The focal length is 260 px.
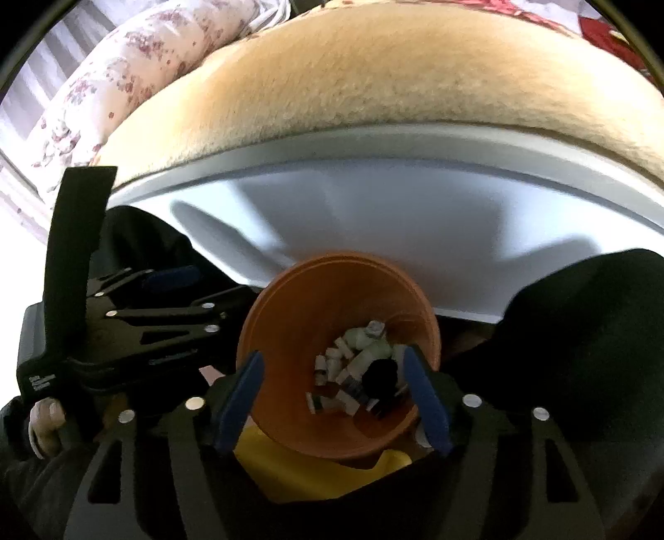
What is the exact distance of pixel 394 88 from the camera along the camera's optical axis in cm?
9.0

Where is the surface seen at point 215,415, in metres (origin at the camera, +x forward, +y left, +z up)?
(0.069, 0.038, -0.041)

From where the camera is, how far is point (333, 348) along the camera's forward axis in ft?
1.65

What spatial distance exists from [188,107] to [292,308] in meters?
0.29

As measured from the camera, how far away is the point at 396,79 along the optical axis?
0.09m

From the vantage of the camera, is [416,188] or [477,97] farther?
[416,188]

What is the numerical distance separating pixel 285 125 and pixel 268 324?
0.880ft

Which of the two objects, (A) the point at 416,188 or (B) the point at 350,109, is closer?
(B) the point at 350,109

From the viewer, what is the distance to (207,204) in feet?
0.94

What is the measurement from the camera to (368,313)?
0.47m

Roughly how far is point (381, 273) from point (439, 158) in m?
0.19

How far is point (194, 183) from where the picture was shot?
9.50 inches

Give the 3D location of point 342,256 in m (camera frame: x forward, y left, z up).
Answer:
(0.310, -0.010, 0.039)

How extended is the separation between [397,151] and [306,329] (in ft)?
1.15

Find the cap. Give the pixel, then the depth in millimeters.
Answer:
(374, 327), 478 millimeters

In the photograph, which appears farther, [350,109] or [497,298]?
[497,298]

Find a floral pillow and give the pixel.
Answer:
(124,74)

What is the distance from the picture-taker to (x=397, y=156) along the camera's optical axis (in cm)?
13.6

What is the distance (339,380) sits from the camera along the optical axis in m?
0.47
